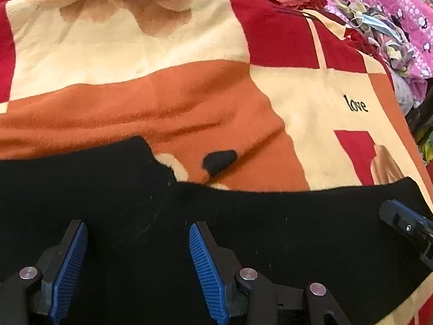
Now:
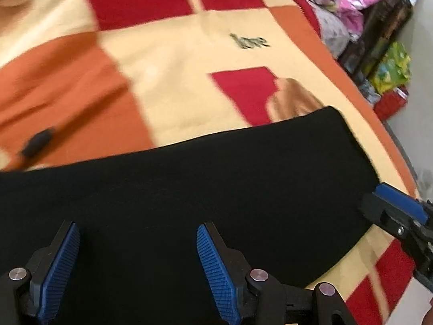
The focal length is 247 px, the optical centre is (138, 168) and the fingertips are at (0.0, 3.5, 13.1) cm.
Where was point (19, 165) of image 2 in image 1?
[204, 180]
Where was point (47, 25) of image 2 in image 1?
[206, 43]
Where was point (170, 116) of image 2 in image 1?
[314, 163]
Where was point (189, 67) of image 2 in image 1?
[320, 120]
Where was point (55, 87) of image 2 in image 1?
[220, 109]
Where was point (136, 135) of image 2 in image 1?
[296, 175]
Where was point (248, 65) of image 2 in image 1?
[357, 127]
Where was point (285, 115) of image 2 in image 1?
[380, 178]
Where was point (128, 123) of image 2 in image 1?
[289, 162]
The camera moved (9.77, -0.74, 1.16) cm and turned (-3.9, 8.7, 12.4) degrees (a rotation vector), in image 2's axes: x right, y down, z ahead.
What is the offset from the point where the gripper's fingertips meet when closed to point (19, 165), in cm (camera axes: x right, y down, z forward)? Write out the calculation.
Same point in image 1: (204, 180)
Lens distortion: too large to triangulate
Depth ≈ 15.3 cm
Right of the camera ≈ -8.0 cm
Down from the camera ≈ -0.2 cm
Offset = (right, down, depth) - fingertips = (-8.0, -0.2, 15.3) - (0.0, 3.5, 13.1) = (-8.0, -3.7, 2.2) cm
Is that point where the fingertips would close? no
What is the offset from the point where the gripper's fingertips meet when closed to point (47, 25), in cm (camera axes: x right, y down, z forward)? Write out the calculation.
Same point in image 1: (206, 43)
Lens distortion: too large to triangulate
Depth ≈ 20.7 cm
Right of the camera ≈ -9.2 cm
Down from the camera ≈ -14.4 cm
Offset = (right, down, depth) - fingertips = (-9.2, -14.4, 20.7) - (0.0, 3.5, 13.1) = (-9.2, -17.9, 7.6) cm
Is that point where the fingertips would close? no
